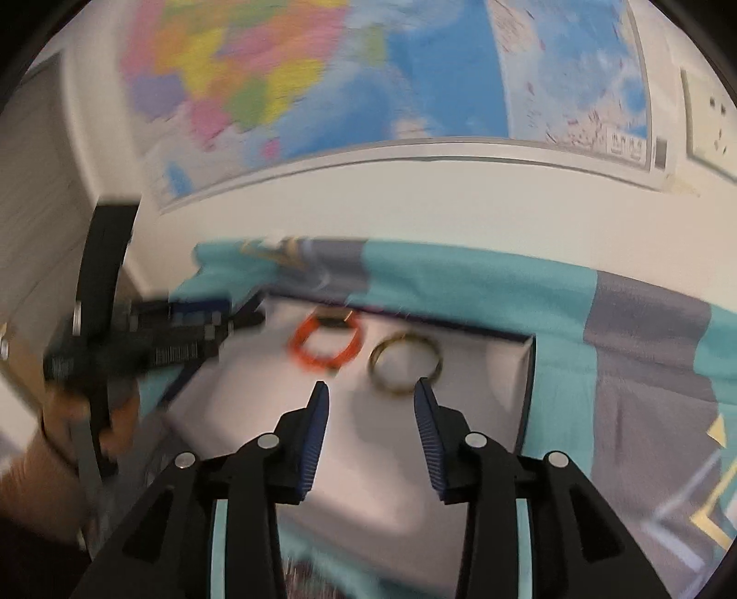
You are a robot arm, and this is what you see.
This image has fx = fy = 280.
1. Is the orange-strapped watch more than 0.1 m wide?
no
2. From what you can see on screen, is the orange-strapped watch up or down from the map?
down
3. Without touching the camera, which way should the map be moved sideways so that it's centred horizontally in the frame?
right
